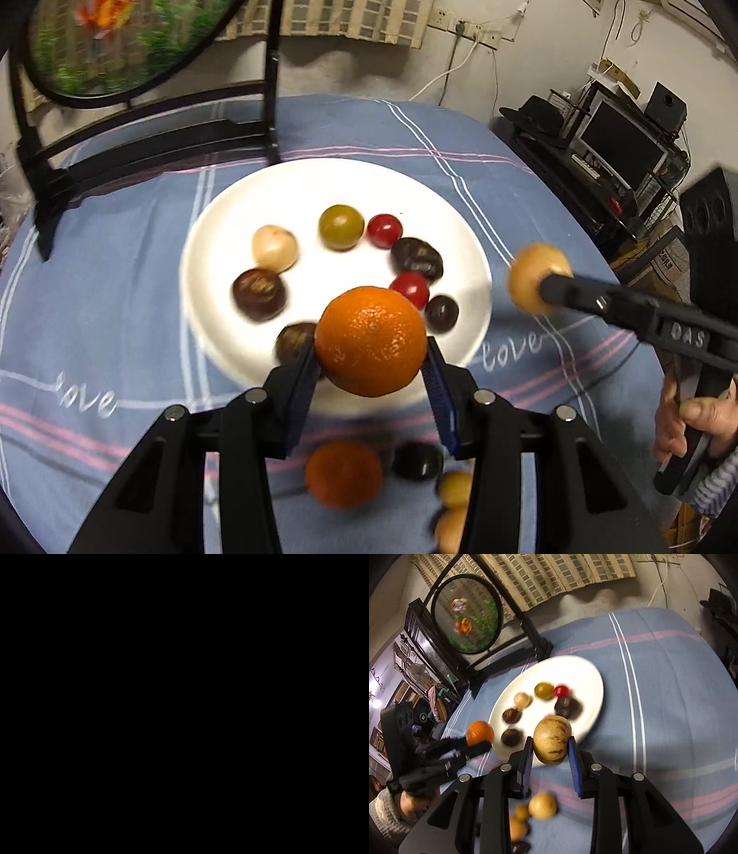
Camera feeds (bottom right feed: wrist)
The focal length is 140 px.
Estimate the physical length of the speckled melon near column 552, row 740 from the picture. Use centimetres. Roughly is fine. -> Looks like 4 centimetres.
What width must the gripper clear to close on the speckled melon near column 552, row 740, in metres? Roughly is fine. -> Maybe 0.03 metres.
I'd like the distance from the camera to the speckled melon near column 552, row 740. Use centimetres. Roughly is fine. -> 11 centimetres from the camera.
